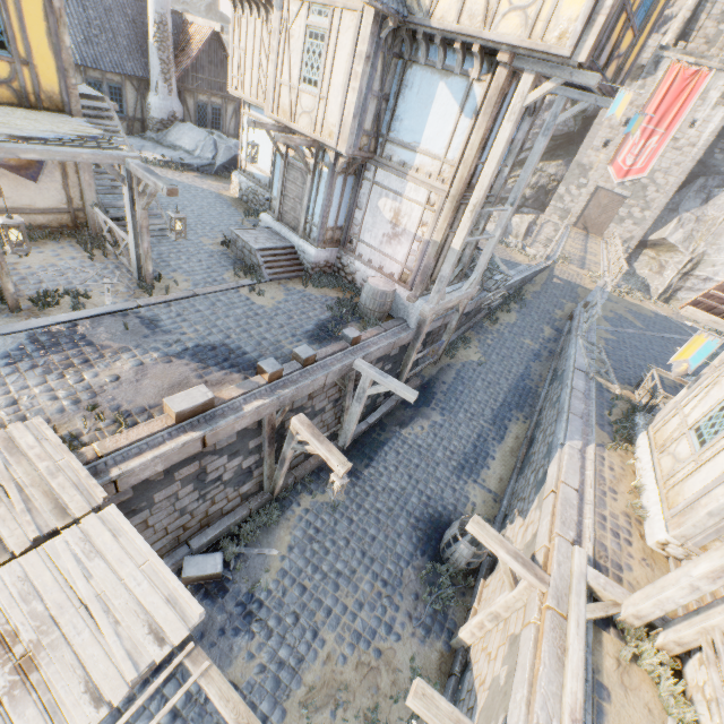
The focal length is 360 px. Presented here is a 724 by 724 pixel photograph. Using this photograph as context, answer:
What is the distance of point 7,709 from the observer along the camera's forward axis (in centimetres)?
335

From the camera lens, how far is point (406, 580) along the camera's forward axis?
28.4ft

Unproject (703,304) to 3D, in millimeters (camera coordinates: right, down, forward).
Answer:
(8045, -1348, 8539)

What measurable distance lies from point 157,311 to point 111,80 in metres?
17.1

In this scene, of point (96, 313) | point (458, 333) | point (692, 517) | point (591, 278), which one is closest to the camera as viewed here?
point (692, 517)

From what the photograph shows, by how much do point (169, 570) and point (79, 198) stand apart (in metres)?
10.9

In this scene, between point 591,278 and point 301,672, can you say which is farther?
point 591,278

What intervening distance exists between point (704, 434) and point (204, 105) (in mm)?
26600

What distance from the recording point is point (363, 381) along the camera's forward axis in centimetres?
929

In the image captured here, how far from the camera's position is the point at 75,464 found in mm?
5203

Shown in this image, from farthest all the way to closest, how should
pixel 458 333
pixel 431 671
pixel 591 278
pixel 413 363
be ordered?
pixel 591 278 → pixel 458 333 → pixel 413 363 → pixel 431 671

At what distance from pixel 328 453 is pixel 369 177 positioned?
8494mm

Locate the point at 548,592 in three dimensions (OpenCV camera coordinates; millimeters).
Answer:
(2954, 3654, 5746)

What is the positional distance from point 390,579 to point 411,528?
149cm

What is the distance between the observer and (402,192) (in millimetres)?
10516

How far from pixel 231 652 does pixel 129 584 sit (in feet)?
12.4

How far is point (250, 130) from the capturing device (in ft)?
50.4

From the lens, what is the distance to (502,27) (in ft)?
24.0

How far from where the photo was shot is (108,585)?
423 cm

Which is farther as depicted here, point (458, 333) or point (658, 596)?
point (458, 333)

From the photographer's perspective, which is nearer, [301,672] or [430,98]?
[301,672]

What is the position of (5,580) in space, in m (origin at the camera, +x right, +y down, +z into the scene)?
(-3.99, 2.45, 4.05)

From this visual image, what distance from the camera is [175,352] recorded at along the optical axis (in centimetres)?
794
